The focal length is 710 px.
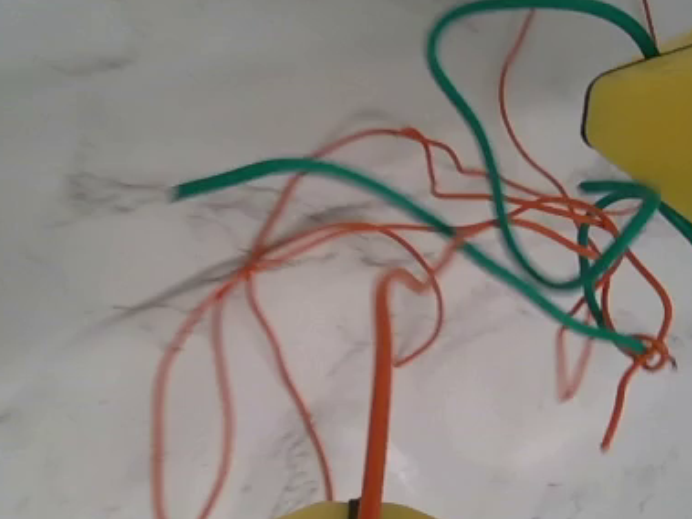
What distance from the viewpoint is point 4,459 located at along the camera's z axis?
0.186 m

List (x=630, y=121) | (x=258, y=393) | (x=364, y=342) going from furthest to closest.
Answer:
(x=364, y=342) → (x=258, y=393) → (x=630, y=121)

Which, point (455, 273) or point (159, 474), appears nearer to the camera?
point (159, 474)

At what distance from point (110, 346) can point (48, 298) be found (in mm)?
21

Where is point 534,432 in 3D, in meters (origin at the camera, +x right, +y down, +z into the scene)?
(0.073, 0.067, 0.270)

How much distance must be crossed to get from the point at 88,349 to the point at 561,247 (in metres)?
0.187

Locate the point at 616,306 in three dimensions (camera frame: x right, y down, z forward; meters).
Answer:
(0.115, 0.020, 0.301)

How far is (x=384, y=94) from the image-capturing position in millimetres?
262

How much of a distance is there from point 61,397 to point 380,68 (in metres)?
0.156

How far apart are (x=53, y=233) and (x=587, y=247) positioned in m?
0.207

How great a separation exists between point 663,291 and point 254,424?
0.656 feet

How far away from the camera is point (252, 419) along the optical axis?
0.720ft

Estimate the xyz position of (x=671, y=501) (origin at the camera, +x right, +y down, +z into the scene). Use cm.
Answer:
(14.2, 10.5, 30.0)

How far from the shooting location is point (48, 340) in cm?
19.6

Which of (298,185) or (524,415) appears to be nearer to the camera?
(298,185)

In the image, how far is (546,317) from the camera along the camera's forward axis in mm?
282

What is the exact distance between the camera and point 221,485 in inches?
8.33

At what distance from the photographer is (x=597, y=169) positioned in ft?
1.012

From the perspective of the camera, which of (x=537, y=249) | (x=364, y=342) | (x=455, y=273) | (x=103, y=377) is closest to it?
(x=103, y=377)

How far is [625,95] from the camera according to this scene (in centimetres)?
14.8

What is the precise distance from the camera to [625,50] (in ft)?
1.075

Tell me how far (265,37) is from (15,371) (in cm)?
13.2

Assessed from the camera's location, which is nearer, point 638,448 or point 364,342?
point 364,342
